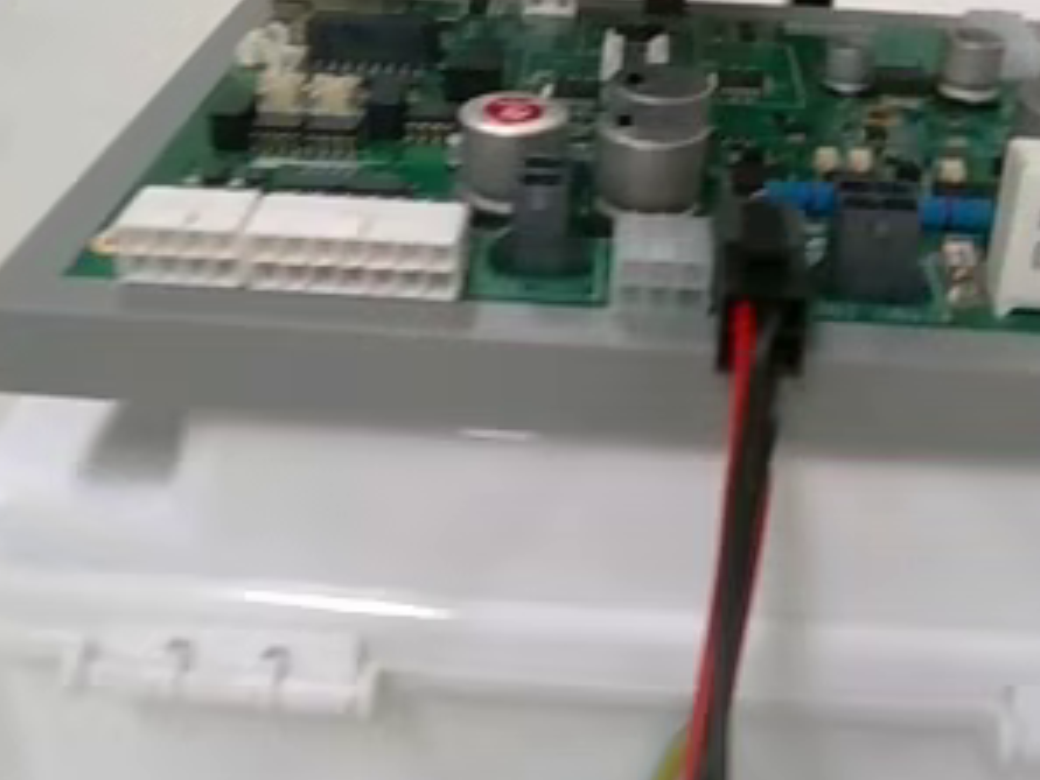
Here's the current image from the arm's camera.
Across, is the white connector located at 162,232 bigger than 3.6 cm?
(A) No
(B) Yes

A

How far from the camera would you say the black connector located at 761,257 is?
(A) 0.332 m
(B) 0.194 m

B

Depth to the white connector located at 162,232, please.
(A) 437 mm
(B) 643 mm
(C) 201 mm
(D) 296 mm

C

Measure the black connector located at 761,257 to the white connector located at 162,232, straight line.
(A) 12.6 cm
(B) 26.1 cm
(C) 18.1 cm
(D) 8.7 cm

D

